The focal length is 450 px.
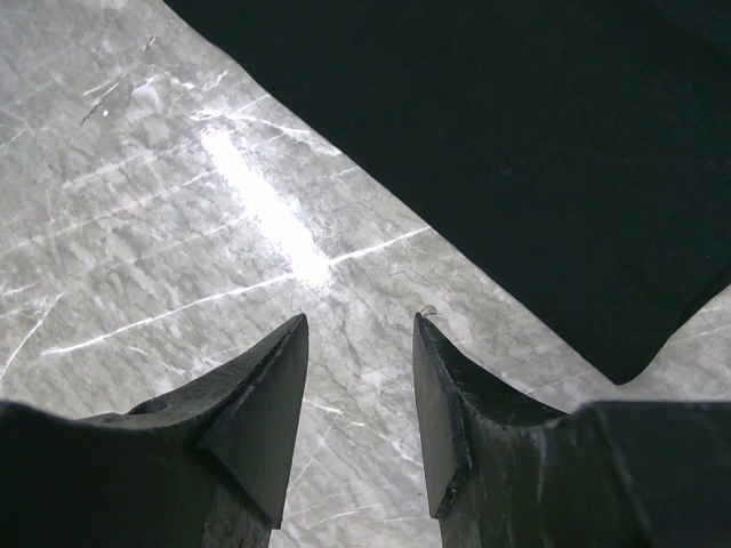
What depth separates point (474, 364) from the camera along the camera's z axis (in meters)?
0.101

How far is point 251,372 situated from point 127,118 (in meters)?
0.265

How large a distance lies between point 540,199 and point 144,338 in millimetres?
256

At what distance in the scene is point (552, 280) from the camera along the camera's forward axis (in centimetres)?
22.3

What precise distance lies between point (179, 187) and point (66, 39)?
0.137m

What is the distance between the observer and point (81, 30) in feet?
0.973

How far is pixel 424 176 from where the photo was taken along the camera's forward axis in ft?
0.781

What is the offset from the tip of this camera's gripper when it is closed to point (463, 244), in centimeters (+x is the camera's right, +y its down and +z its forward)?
(5.1, -3.2, 8.5)

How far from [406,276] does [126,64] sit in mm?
229

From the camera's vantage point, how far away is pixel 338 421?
25.8cm

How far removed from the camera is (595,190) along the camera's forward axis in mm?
216

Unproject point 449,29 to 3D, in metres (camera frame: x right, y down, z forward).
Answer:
(0.039, -0.126, 0.232)

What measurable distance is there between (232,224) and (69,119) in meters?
0.146

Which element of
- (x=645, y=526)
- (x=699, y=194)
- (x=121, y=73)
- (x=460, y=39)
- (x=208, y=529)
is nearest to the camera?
(x=645, y=526)

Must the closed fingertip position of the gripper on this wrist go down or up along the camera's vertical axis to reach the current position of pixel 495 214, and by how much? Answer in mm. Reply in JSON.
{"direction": "up", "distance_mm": 48}

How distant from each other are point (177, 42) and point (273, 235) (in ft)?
0.452

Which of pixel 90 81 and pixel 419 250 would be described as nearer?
pixel 419 250

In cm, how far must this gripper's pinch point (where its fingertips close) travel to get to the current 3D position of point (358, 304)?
10.3

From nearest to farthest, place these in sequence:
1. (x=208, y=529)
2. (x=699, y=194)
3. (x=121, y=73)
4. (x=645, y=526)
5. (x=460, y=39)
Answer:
(x=645, y=526), (x=208, y=529), (x=699, y=194), (x=460, y=39), (x=121, y=73)

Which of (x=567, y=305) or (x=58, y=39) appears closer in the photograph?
(x=567, y=305)

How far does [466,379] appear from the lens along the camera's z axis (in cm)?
9.2

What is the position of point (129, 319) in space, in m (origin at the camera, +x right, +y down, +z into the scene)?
(-0.161, 0.032, 0.294)

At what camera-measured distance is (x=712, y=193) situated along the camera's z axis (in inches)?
8.01

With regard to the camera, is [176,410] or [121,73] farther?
[121,73]

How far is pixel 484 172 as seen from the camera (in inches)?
9.03

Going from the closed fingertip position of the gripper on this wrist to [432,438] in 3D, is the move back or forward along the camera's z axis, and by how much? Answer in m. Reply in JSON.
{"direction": "back", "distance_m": 0.051}

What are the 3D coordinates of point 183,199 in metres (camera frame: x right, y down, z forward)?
(-0.120, -0.045, 0.280)
